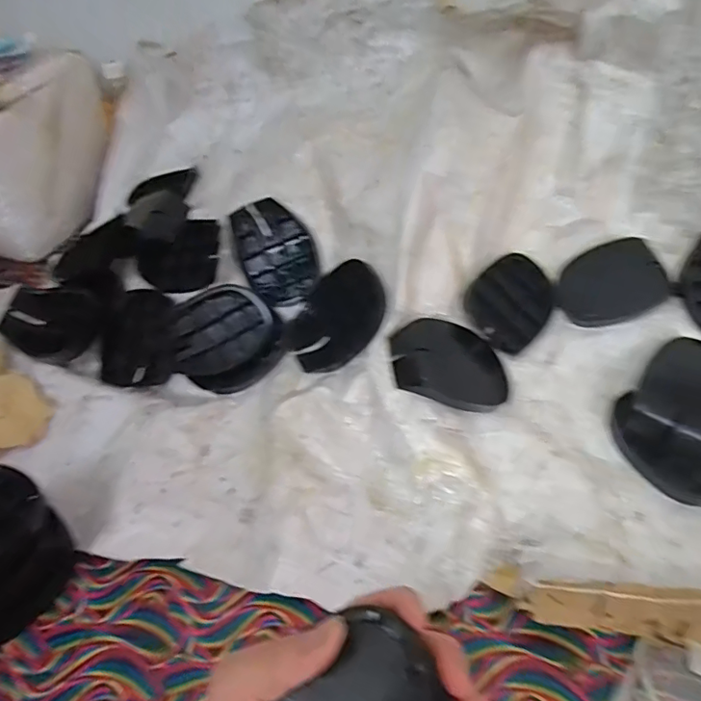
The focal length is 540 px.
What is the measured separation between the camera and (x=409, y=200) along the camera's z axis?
53.4cm

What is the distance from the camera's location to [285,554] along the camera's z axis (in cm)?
44.4

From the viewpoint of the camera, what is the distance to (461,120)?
1.783 feet

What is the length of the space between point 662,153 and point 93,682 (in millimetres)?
724

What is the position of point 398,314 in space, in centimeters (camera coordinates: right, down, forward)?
(4.7, -3.5, 53.3)

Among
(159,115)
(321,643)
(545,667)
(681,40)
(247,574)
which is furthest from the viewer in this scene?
(159,115)

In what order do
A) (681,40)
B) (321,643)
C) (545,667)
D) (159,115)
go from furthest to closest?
(159,115)
(681,40)
(545,667)
(321,643)

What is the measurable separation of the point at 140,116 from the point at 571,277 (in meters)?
0.66

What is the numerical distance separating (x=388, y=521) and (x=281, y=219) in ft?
1.16

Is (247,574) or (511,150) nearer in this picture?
(247,574)

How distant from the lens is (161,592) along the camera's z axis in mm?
452

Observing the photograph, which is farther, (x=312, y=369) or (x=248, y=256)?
(x=248, y=256)

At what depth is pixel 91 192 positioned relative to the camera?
830 mm

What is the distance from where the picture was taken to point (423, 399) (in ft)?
1.65

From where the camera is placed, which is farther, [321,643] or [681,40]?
[681,40]

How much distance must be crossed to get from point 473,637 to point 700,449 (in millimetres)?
259

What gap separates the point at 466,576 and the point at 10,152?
76.7 cm

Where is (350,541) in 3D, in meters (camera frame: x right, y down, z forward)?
(0.000, 0.165, 0.467)

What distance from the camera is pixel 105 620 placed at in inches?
17.30

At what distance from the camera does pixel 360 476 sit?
499 millimetres

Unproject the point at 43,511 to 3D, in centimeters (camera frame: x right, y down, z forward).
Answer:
(-24.3, 12.8, 43.0)

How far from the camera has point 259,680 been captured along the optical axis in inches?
9.59

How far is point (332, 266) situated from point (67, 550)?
36.7cm
